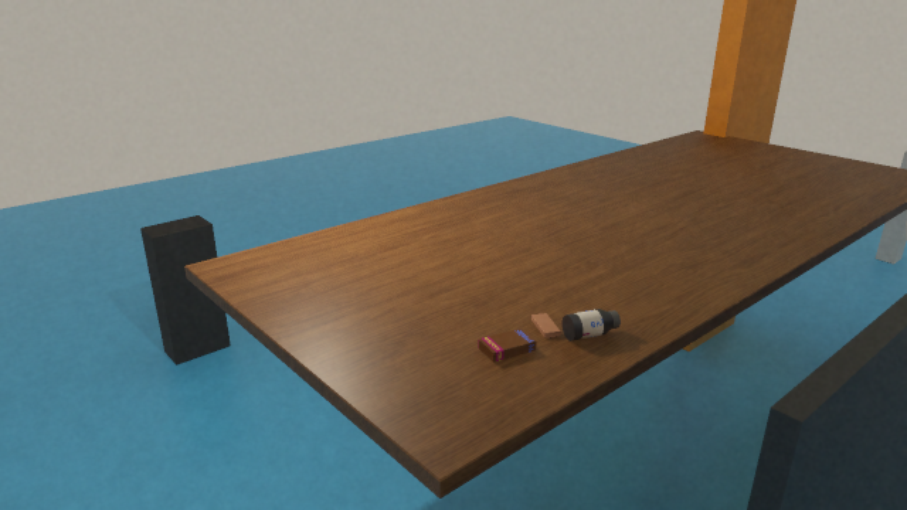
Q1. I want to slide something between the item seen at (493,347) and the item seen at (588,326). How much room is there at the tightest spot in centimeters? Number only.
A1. 6

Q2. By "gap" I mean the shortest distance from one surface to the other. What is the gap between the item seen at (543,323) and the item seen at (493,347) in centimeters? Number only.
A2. 3

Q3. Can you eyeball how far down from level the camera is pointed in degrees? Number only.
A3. 23

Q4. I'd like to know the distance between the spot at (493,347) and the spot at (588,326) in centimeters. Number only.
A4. 16

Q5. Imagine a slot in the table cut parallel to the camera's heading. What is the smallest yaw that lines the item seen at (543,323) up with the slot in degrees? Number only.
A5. 14

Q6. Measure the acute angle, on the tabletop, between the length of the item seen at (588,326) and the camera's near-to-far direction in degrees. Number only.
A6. 70

